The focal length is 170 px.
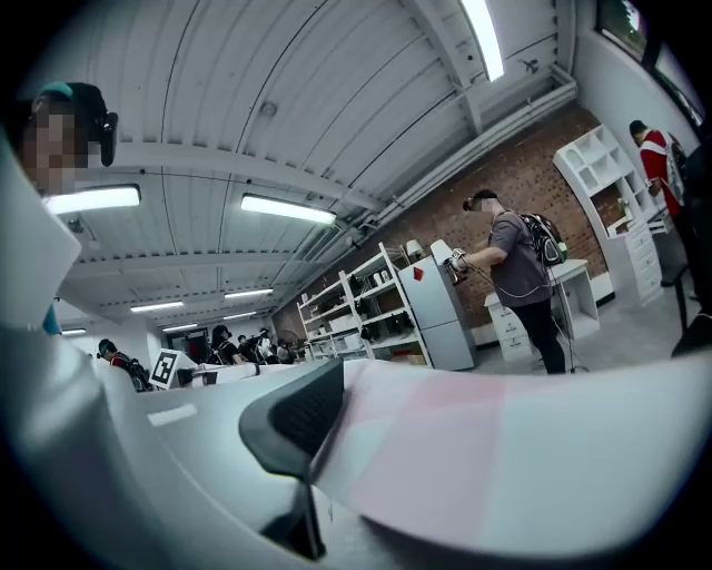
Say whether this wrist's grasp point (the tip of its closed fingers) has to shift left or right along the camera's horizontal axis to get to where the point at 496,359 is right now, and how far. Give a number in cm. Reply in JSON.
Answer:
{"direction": "right", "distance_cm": 172.5}

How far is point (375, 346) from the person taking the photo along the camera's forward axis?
2.574 m

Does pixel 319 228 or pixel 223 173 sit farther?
pixel 319 228

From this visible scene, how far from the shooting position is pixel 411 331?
7.796 feet

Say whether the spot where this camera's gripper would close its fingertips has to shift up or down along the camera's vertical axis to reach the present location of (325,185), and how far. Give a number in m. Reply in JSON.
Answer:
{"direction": "up", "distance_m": 1.243}

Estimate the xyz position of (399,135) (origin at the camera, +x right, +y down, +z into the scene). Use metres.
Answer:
(0.509, -1.724, 1.595)

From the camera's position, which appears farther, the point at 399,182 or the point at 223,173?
the point at 399,182

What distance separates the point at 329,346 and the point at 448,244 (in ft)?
9.405

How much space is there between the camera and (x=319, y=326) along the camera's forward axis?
3.919 metres

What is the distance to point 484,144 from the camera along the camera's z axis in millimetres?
1492

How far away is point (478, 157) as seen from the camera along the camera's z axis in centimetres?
173.8

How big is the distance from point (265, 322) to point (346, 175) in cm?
558.5

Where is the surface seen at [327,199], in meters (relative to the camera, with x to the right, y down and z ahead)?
(-0.441, -1.197, 2.339)

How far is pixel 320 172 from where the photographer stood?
5.987ft

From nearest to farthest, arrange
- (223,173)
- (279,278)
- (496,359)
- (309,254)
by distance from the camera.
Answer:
1. (223,173)
2. (496,359)
3. (309,254)
4. (279,278)

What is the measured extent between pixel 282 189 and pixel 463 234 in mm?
2545

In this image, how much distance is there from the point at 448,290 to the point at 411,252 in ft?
2.346

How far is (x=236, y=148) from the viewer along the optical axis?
1120 millimetres

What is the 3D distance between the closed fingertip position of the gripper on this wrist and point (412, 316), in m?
2.174

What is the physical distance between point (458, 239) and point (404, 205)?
3.244ft

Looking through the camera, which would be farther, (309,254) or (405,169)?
(309,254)

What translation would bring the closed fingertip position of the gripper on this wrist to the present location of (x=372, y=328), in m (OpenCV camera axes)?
(0.261, 0.780, 2.661)

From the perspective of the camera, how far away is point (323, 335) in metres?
3.472

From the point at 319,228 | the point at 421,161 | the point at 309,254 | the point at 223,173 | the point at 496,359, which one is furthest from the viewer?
the point at 309,254

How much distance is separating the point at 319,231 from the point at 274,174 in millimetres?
1477

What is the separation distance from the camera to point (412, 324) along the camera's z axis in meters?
2.103

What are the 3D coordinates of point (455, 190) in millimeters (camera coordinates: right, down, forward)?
(1469, -1331, 2118)
